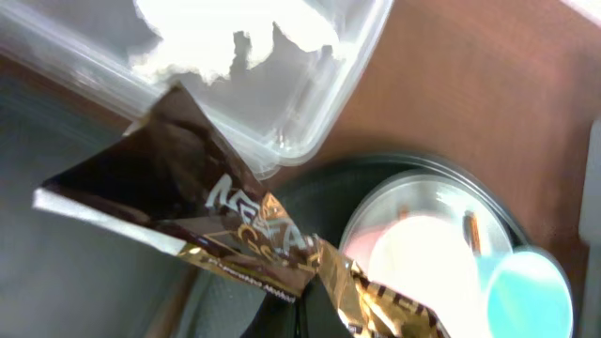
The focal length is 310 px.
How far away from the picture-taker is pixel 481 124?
1.139ft

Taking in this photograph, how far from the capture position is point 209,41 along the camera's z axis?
0.27 meters

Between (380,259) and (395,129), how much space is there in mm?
167

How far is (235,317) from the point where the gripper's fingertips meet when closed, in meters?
0.18

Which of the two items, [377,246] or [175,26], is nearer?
[377,246]

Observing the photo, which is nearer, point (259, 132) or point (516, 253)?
point (516, 253)

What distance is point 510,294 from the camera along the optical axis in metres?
0.22

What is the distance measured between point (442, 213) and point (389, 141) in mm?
89

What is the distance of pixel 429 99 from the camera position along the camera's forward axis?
1.097 ft

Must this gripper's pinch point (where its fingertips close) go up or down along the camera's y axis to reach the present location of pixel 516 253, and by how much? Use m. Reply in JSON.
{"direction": "down", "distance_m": 0.026}

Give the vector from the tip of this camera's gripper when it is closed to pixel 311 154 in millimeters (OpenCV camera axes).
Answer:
(7, -43, 80)

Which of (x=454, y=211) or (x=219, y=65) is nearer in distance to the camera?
(x=219, y=65)

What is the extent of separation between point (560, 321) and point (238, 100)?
306 millimetres

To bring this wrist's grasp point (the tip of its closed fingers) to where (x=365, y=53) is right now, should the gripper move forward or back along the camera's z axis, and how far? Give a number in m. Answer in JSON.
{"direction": "forward", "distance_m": 0.101}

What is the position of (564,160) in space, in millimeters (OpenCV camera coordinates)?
(325, -12, 371)

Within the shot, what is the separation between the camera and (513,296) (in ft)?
0.72

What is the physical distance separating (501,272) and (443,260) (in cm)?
5.0

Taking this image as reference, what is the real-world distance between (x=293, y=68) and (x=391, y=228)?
179 mm

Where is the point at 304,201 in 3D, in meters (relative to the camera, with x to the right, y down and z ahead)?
(0.003, 0.028, 0.274)

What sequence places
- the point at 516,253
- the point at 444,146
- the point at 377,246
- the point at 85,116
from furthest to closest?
the point at 444,146
the point at 85,116
the point at 516,253
the point at 377,246

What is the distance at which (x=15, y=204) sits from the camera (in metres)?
0.22

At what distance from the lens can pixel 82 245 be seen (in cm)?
22.6

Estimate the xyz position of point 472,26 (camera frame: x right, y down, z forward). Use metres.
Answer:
(0.210, -0.175, 0.370)

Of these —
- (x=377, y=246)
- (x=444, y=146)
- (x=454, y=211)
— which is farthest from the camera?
(x=444, y=146)

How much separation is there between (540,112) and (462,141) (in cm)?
13.1

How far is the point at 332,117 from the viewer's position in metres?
0.18

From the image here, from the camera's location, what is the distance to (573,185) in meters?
0.37
